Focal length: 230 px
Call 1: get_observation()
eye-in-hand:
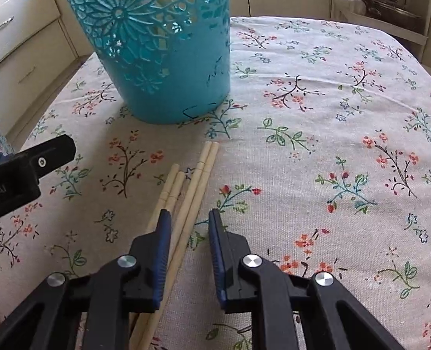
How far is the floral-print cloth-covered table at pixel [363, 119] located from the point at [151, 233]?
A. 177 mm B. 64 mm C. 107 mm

A. 177 mm

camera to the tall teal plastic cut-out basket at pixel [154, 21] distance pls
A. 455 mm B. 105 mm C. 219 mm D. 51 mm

B. 105 mm

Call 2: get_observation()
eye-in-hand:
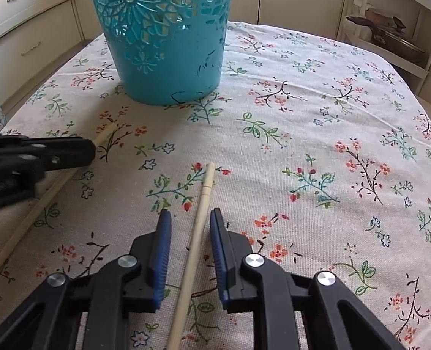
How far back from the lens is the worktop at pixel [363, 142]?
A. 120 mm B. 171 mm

B. 171 mm

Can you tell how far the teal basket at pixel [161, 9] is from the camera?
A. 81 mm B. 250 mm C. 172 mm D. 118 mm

D. 118 mm

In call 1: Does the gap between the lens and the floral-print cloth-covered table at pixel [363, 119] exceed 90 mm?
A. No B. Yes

B. Yes

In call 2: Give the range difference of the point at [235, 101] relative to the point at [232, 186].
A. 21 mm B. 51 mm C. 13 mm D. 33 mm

B. 51 mm

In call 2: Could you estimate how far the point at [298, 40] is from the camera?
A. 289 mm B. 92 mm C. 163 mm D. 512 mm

A. 289 mm

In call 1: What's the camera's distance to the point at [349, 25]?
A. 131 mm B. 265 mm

B. 265 mm

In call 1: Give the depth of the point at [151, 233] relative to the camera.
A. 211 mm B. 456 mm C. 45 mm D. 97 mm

D. 97 mm

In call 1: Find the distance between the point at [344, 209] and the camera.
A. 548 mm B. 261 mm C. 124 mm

C. 124 mm

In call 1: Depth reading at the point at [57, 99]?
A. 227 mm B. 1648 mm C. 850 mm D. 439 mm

A. 227 mm

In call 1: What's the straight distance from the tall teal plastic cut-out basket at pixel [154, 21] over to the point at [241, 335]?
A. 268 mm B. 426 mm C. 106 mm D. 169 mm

D. 169 mm

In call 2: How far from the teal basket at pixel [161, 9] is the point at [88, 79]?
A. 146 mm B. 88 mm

A. 146 mm

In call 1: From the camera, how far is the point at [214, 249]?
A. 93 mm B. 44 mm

A. 93 mm

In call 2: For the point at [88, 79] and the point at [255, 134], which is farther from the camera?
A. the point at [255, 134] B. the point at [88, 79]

B. the point at [88, 79]

